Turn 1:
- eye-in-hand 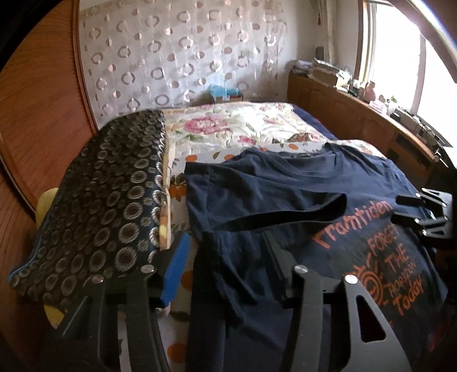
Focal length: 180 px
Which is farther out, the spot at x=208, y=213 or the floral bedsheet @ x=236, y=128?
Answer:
The floral bedsheet @ x=236, y=128.
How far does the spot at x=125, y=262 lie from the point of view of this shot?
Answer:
9.2 cm.
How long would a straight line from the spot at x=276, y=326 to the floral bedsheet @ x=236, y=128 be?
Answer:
92.7 cm.
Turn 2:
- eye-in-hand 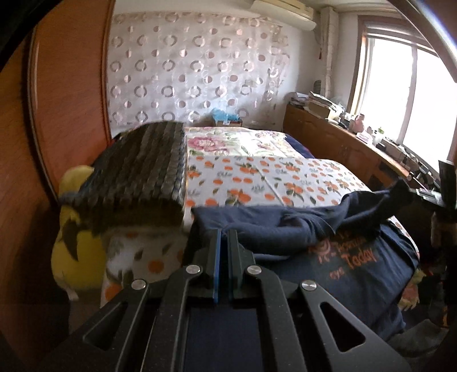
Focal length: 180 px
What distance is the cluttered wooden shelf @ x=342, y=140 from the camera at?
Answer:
135.3 cm.
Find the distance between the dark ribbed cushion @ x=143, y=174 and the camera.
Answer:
22.0 cm.
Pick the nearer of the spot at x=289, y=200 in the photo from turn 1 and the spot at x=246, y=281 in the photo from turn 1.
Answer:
The spot at x=246, y=281 in the photo from turn 1.
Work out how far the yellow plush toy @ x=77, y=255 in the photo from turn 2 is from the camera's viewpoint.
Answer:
24.3 cm.
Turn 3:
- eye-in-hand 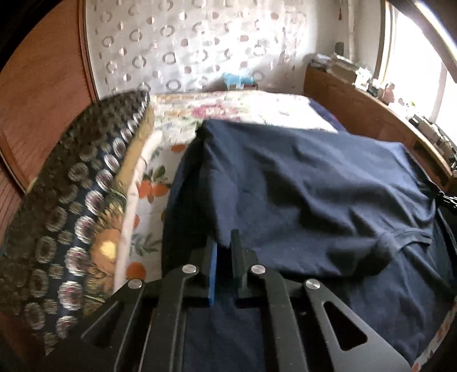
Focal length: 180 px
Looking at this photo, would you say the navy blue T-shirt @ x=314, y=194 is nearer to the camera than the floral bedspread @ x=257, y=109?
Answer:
Yes.
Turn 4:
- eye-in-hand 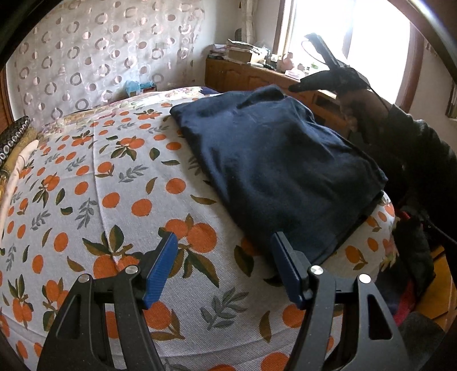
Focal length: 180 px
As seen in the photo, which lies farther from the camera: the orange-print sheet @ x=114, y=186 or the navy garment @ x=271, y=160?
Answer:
The navy garment.
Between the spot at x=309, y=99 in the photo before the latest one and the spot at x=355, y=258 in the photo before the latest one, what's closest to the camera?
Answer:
The spot at x=355, y=258 in the photo before the latest one.
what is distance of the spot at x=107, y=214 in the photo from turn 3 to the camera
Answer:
10.0 cm.
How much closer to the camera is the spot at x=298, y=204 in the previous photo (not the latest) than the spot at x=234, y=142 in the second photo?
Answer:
104.3 cm.
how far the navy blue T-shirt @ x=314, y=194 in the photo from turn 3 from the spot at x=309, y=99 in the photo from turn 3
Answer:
139.3 cm.
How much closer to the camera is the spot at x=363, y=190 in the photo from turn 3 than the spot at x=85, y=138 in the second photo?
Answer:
50.2 cm.
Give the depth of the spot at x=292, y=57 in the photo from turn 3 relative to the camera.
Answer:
140.6 cm.
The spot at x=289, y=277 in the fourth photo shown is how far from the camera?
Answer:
7.7 cm.
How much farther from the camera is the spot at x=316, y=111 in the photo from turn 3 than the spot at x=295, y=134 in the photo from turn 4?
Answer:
79.6 cm.
